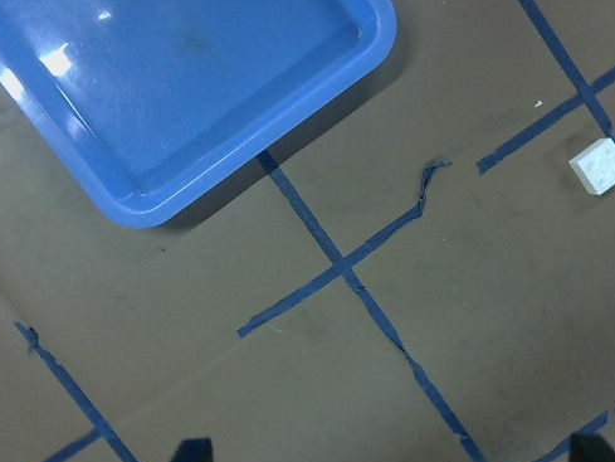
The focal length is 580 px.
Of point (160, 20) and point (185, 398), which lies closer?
point (160, 20)

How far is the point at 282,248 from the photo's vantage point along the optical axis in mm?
474

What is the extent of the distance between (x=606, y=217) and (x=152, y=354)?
1.269 feet

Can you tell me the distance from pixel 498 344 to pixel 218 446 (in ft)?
0.817

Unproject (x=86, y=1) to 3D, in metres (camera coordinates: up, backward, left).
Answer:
(0.175, -0.460, 0.168)

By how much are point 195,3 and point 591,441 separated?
422 mm

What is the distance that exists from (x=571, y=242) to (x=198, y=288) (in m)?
0.306

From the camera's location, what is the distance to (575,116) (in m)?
0.454

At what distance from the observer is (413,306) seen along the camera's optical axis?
0.475 metres

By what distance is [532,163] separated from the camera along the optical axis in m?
0.459

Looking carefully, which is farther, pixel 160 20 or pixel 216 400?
pixel 216 400

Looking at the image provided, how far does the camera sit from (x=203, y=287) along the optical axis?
480 mm

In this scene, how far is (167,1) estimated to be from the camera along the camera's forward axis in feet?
1.500

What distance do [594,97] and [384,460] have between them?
34.3cm

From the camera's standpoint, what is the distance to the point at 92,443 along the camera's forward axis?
496 millimetres

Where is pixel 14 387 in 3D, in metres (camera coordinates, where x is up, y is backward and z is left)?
(-0.128, -0.494, 0.240)

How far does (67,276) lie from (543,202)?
389 mm

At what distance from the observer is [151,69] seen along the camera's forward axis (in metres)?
0.463

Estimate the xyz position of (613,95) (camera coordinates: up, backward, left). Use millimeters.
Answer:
(108, -452, -243)

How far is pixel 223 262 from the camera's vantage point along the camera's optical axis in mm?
477
